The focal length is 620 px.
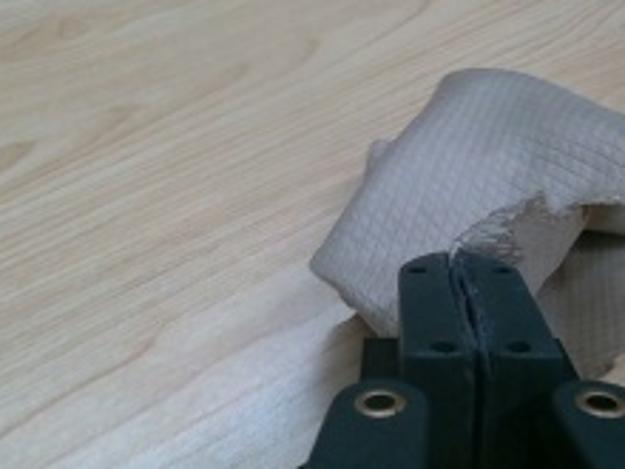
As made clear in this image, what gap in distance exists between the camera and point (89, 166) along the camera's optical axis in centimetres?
21.9

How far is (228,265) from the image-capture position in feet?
0.628

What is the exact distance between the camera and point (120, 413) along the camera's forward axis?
0.161 metres

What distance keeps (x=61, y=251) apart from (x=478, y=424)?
15.3cm

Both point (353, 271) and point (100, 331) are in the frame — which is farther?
point (100, 331)

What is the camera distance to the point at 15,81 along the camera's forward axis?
0.813ft

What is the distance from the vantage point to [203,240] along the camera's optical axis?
19.8cm

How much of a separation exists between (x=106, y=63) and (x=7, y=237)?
0.291ft

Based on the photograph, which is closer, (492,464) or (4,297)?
(492,464)

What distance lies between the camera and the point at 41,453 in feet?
0.509

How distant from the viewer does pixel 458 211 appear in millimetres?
141

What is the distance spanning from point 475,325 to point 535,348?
0.010 metres

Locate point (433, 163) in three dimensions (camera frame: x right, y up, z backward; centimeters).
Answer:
(3.0, 1.8, -15.2)

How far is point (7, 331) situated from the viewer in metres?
0.177

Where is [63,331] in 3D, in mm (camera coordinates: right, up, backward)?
(-67, -27, -177)

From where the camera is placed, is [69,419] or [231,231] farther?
[231,231]

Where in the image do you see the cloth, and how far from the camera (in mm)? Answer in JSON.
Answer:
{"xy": [529, 197], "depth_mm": 137}

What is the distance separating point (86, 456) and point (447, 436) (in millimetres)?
109
